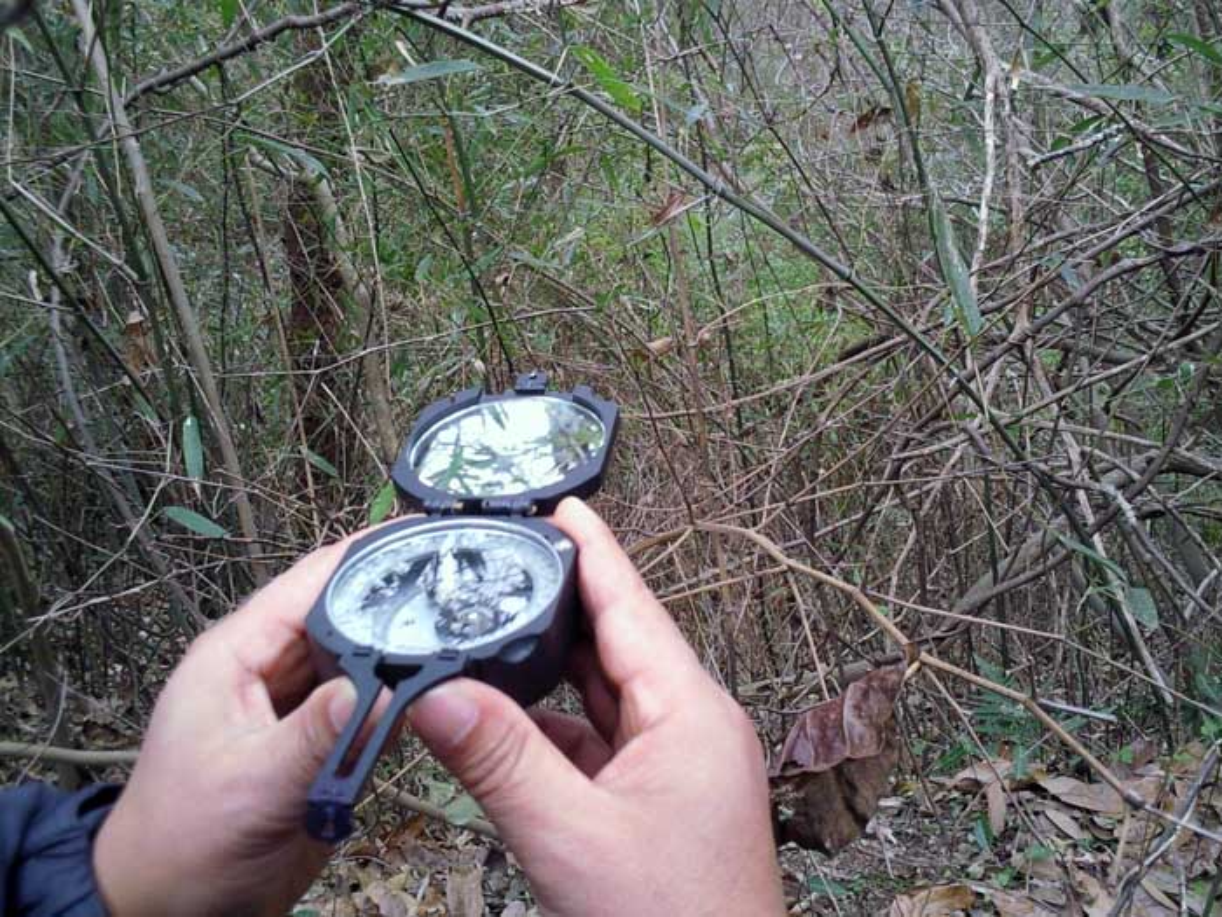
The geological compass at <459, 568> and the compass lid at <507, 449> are 72 millimeters apart.
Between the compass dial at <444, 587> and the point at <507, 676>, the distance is 43 millimeters.
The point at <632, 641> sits 411 millimeters from the camera.
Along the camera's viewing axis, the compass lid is 496 millimeters out.
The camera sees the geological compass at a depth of 433 millimeters.
